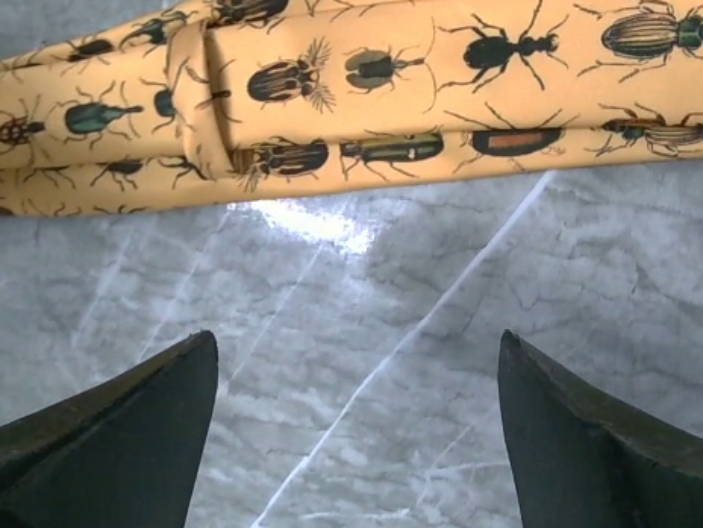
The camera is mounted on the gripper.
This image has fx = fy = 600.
Query: Which side would I find the long mustard-gold fabric necktie on relative to my fingers, left or right?
Result: right
Query: Report the distance the long mustard-gold fabric necktie lies ahead of the fingertips along the gripper's heading. [cm]
Result: 6.1cm
